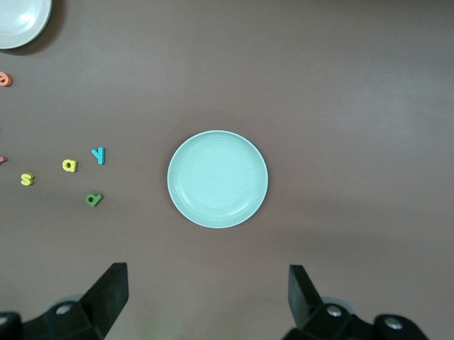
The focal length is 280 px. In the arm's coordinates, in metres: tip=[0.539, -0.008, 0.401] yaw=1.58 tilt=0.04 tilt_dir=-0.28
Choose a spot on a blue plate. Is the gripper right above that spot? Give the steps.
Blue plate: pixel (218, 173)
Where the gripper would land: (223, 169)
Gap right in the picture ~ -0.012 m
Gap up in the picture ~ -0.008 m
Picture right, in the arm's axes = (cos(yaw), sin(yaw)) = (cos(1.58), sin(1.58)) = (-0.009, 1.000)
Picture up, in the arm's axes = (-sin(yaw), cos(yaw)) = (-1.000, -0.009)
Move = gap right * picture right + gap up * picture up = -0.012 * (-0.009, 1.000) + (-0.008) * (-1.000, -0.009) = (0.008, -0.012) m
Goal = tip + move = (0.539, -0.008) + (0.008, -0.012) = (0.547, -0.020) m
Length of the move = sqrt(0.008**2 + (-0.012)**2) = 0.014 m
Lined up (within 0.02 m)? 0.014 < 0.02, so yes
